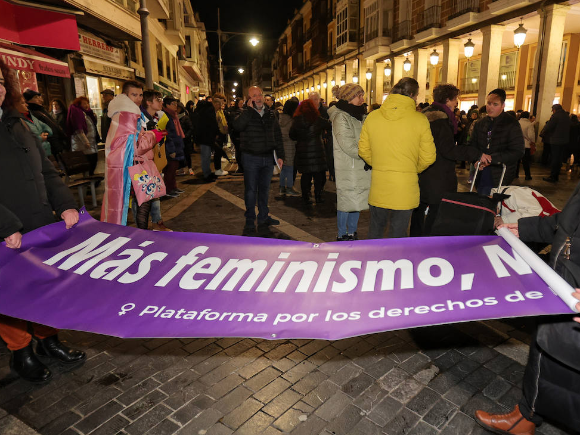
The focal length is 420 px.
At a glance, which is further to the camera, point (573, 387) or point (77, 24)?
point (77, 24)

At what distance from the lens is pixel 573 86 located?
22070 millimetres

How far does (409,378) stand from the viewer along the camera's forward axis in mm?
3091

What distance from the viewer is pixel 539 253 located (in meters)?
4.70

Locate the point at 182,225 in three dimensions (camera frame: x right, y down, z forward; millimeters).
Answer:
(-1828, 147, 7301)

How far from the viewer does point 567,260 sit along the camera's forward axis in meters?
1.98

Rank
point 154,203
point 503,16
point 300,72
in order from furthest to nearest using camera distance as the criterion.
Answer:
point 300,72 → point 503,16 → point 154,203

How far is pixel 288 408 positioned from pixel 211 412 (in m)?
0.51

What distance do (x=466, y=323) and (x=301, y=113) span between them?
5.01m

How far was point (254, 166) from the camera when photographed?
6826mm

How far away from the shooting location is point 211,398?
9.67 feet

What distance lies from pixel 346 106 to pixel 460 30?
17.5m

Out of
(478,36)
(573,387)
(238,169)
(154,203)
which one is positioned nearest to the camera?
(573,387)

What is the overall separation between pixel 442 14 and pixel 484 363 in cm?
2233

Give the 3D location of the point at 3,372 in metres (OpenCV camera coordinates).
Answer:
(-2.20, 1.20, 3.31)

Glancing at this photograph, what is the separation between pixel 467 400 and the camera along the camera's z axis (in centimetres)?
284

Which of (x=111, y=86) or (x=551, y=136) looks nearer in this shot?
(x=551, y=136)

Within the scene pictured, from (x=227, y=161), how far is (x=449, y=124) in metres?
13.7

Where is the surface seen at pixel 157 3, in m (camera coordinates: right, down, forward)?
(-6.13, -9.94, 20.50)

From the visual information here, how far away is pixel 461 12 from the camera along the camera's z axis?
1853 centimetres

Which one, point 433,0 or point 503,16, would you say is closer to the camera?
point 503,16

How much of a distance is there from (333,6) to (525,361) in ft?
148

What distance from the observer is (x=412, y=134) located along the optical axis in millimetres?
4188
